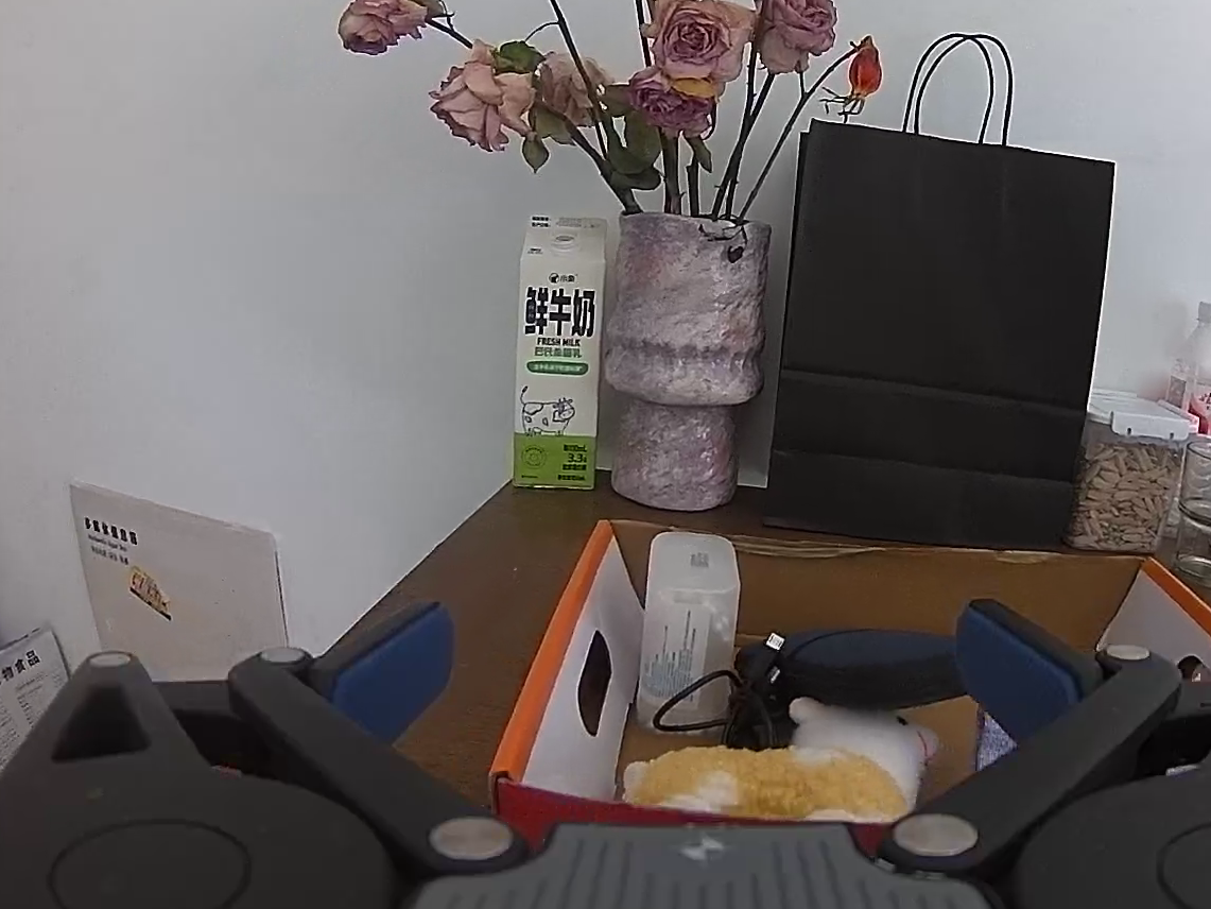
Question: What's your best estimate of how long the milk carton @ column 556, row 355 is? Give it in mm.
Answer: 234

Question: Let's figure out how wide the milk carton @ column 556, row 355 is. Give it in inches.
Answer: 2.8

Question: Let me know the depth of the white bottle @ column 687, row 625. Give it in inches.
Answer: 13.4

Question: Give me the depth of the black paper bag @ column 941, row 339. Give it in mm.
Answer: 611

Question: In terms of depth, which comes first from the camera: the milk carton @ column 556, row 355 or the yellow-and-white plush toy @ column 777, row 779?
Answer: yellow-and-white plush toy

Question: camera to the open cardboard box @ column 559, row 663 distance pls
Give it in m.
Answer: 0.297

